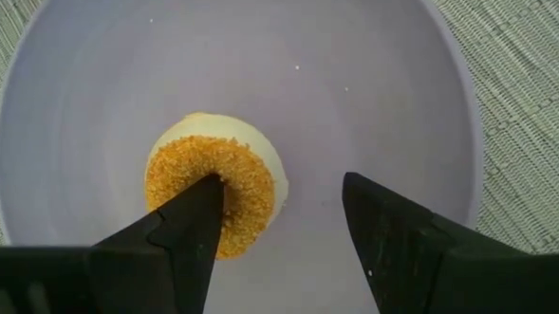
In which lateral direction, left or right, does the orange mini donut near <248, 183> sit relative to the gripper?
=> left
